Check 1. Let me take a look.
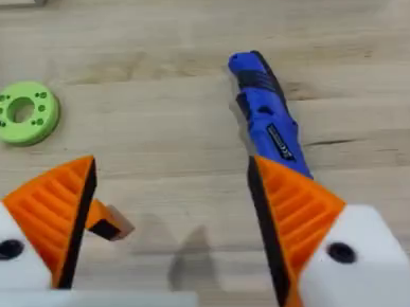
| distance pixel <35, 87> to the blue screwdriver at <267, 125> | 30.2 cm |
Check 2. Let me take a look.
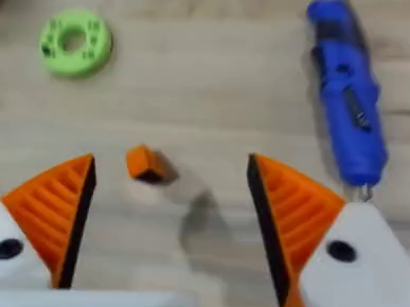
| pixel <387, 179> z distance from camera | 41.1 cm |
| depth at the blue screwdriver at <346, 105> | 38.7 cm |
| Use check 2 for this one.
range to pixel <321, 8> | 41.9 cm |
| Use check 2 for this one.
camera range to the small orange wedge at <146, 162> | 35.6 cm |
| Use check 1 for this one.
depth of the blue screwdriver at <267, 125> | 44.4 cm |
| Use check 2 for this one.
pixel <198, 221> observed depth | 42.0 cm |
